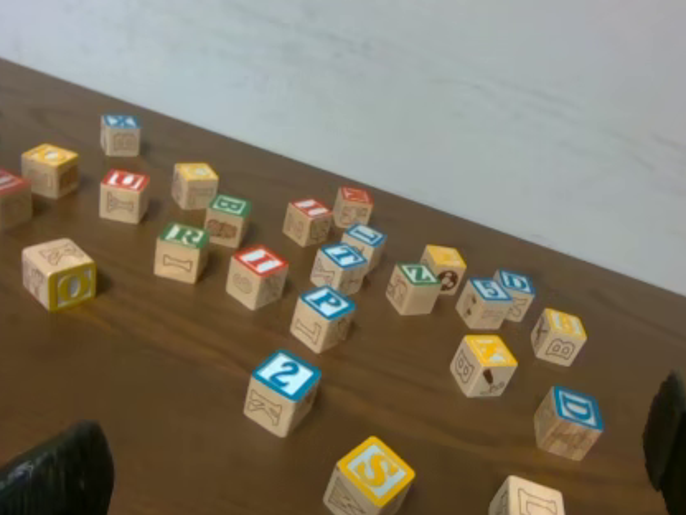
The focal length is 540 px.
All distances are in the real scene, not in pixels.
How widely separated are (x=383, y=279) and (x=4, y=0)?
0.550 meters

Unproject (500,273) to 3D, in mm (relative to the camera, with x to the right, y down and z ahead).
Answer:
(136, 13, 453)

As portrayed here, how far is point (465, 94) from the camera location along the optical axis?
1.810 feet

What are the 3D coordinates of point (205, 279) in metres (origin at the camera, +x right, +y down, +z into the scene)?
(-0.100, 0.017, 0.399)

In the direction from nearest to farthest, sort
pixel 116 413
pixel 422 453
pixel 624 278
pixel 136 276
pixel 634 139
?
1. pixel 116 413
2. pixel 422 453
3. pixel 136 276
4. pixel 634 139
5. pixel 624 278

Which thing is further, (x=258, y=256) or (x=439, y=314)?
(x=439, y=314)

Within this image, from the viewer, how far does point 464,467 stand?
311 millimetres

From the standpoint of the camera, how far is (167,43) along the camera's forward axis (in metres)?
0.604

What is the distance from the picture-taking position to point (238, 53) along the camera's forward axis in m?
0.590

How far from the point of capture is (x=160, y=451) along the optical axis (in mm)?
273

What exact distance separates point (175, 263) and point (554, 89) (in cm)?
40.0

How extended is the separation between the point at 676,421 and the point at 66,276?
33.1 cm

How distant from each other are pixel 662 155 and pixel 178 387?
20.00 inches

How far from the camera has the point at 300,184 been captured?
58.2cm

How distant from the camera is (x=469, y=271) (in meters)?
0.514

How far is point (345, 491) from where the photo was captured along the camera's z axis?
25.7 cm

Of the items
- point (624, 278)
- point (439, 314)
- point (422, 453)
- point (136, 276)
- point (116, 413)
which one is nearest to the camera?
point (116, 413)

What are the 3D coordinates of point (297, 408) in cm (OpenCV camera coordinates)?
(-2.4, 8.2, 29.0)

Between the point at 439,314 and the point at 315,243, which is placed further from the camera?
the point at 315,243

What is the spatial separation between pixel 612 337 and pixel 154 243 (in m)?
0.407

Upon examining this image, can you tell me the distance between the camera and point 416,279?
1.363 feet

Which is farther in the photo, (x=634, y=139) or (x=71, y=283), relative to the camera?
(x=634, y=139)

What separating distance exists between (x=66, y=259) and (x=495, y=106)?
423 mm
